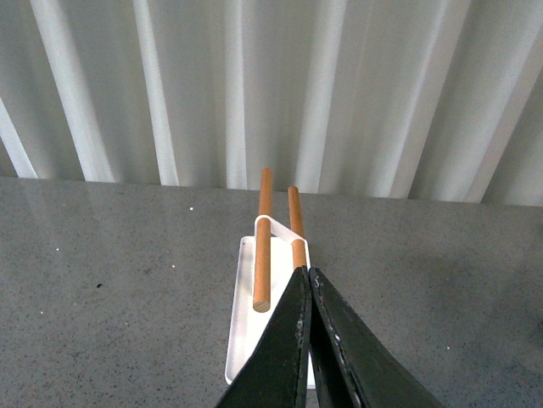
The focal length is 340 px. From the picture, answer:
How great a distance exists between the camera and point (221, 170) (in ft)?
2.361

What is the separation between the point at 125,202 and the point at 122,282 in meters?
0.222

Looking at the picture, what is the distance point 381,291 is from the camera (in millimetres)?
473

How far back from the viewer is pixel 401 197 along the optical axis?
720 millimetres

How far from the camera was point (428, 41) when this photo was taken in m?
0.545

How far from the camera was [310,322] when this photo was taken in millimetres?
80

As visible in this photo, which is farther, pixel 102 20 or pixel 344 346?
pixel 102 20

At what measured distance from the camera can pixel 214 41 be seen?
0.570 m

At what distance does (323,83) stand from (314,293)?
21.93 inches

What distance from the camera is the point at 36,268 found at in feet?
1.575

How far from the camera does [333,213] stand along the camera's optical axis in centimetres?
64.5

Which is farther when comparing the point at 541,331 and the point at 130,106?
the point at 130,106

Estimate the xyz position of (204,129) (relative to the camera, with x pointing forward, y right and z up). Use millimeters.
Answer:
(671, -131, 157)

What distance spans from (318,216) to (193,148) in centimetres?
28.0

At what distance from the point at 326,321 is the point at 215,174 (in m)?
0.680

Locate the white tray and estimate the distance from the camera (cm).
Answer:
(240, 331), 39.9 cm

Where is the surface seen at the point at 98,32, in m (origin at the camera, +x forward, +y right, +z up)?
(0.562, -0.289, 0.295)

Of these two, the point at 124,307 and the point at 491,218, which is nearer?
the point at 124,307
